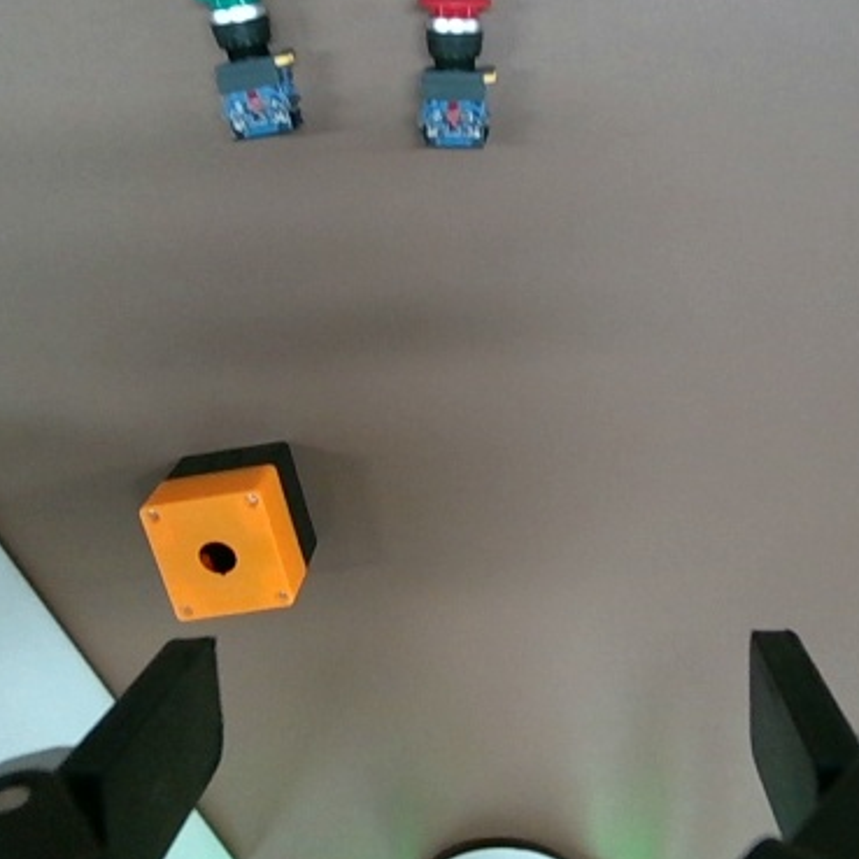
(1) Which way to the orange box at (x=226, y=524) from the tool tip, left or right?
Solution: Left.
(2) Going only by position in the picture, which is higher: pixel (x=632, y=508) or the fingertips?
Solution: Pixel (x=632, y=508).
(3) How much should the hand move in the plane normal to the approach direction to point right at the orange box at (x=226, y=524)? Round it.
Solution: 17 cm to the left / 10 cm down.
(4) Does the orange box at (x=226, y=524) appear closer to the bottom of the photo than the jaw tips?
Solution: No.
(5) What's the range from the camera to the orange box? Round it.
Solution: 51 cm.
